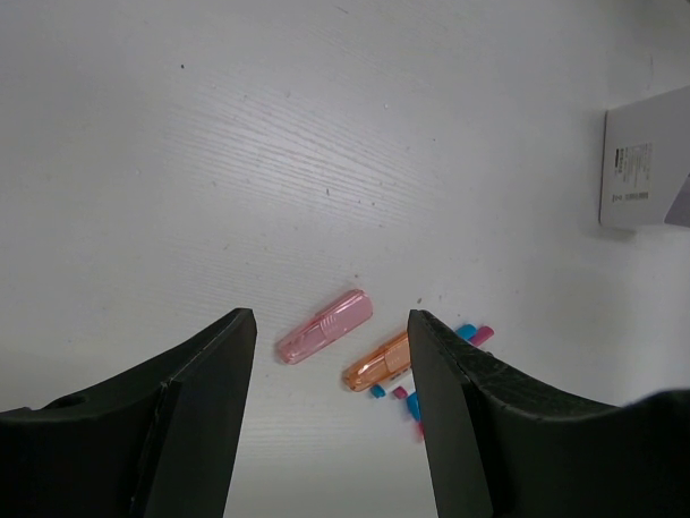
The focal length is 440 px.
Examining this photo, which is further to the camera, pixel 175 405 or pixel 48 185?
pixel 48 185

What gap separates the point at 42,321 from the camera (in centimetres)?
26.6

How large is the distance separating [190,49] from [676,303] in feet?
2.283

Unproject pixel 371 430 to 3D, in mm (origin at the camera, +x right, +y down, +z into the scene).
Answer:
(23, 149, 380)

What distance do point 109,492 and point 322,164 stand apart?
1.019 feet

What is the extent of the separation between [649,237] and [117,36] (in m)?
0.639

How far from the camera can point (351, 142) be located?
0.365 meters

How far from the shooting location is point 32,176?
0.262 meters

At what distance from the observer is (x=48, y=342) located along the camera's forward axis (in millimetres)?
267

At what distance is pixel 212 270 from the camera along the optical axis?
31.4 centimetres

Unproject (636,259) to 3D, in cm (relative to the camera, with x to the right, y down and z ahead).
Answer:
(38.0, 0.0, 57.0)

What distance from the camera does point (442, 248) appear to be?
413mm

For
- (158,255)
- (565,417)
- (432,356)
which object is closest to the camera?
(565,417)

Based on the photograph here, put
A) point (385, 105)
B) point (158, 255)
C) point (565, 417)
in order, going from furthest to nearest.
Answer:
point (385, 105) → point (158, 255) → point (565, 417)

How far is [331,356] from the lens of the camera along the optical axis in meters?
0.360

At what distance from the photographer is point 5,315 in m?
0.257

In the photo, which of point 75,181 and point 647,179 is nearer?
point 75,181

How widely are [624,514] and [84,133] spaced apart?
0.317 meters

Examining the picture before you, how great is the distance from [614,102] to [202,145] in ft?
1.635

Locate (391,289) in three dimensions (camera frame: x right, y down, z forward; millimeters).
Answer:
(41, 27, 387)

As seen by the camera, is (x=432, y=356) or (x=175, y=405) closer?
(x=175, y=405)

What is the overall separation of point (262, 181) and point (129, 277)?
0.113 m

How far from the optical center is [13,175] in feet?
0.846
